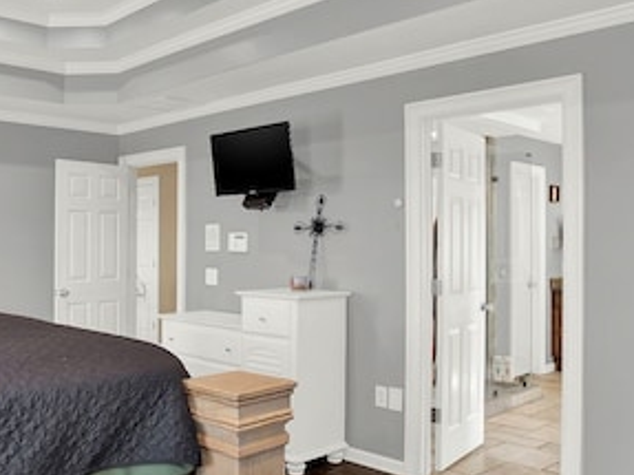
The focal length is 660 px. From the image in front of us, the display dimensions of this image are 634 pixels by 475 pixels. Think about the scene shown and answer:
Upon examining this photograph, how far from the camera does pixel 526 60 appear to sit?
11.2 ft

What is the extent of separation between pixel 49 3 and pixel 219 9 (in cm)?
111

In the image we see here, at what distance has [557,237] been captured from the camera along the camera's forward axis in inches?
277

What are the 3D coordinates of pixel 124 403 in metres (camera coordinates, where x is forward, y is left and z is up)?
(1.48, 0.45, -0.39)

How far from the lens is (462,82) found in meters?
3.61

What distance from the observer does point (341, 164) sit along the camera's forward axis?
4081mm

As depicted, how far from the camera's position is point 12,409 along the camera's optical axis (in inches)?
50.1

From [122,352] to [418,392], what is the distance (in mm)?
2351

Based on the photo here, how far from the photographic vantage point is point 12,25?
12.8ft

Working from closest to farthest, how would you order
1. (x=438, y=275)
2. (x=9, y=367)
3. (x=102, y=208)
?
(x=9, y=367)
(x=438, y=275)
(x=102, y=208)

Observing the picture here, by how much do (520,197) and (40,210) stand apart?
4.22 metres

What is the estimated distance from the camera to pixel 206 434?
1.63m

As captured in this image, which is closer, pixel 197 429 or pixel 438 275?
pixel 197 429

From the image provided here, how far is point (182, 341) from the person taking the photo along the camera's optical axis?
4.20 metres

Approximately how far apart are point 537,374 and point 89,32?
5.21 m

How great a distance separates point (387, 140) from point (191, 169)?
1677 mm

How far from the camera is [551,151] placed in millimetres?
7001

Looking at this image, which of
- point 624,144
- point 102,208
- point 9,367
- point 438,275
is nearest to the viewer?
point 9,367

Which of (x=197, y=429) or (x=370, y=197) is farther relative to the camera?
(x=370, y=197)

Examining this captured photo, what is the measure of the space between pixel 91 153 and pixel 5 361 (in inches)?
161

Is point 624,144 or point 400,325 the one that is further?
point 400,325

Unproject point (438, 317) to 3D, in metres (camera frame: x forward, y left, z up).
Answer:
(3.82, -0.63, -0.44)

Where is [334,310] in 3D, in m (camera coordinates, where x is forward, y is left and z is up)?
(3.93, -0.08, -0.43)
